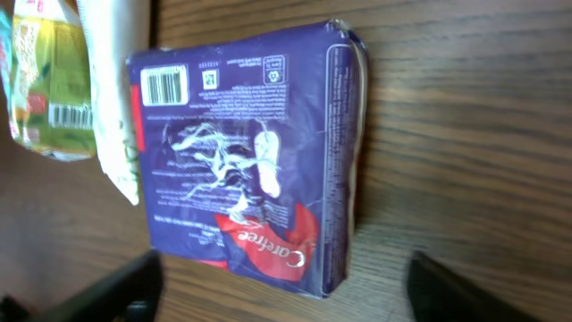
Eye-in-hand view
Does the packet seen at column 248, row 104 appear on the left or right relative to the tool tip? Left
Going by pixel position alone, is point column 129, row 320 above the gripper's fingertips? No
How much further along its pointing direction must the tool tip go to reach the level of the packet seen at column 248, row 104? 5.9 centimetres
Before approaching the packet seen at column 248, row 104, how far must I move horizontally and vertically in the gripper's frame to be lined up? Left 1.6 centimetres and up 3.9 centimetres
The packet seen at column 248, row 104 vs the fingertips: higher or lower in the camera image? Higher
